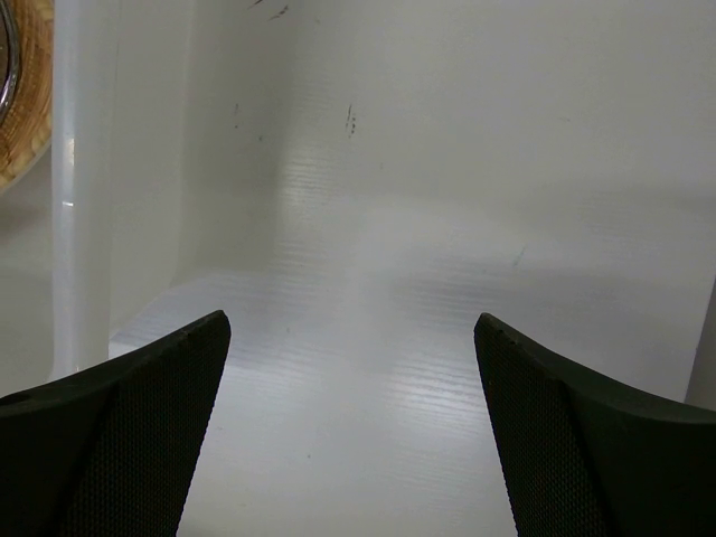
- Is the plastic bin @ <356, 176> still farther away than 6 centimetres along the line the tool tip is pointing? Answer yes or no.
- Yes
